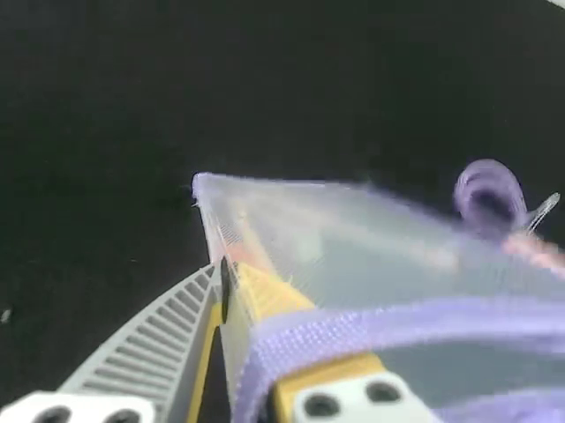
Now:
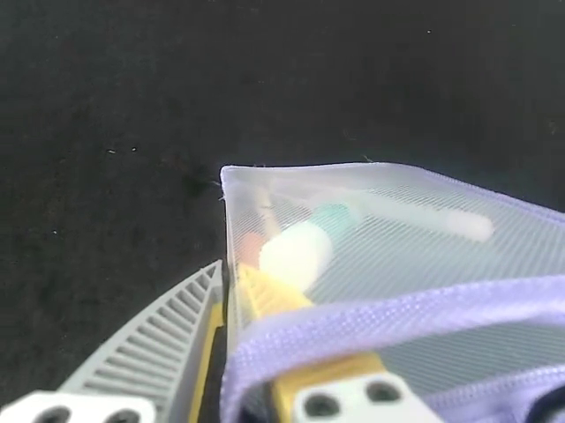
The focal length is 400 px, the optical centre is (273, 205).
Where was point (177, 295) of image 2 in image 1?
on the gripper
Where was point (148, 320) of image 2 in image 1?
on the gripper
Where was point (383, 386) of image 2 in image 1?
on the gripper
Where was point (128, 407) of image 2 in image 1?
on the gripper
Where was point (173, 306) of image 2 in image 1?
on the gripper
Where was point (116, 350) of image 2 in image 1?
on the gripper
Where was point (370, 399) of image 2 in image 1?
on the gripper
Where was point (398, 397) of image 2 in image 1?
on the gripper
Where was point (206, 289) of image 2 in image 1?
on the gripper
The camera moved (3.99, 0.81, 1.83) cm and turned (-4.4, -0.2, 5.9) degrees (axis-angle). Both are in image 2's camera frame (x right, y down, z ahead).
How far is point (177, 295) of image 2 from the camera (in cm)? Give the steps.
Same point in image 1: it moves with the camera, so can't triangulate
Depth by eye ≈ 11.4 cm
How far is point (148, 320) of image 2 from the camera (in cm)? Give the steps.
Same point in image 1: it moves with the camera, so can't triangulate
Depth by eye ≈ 10.3 cm
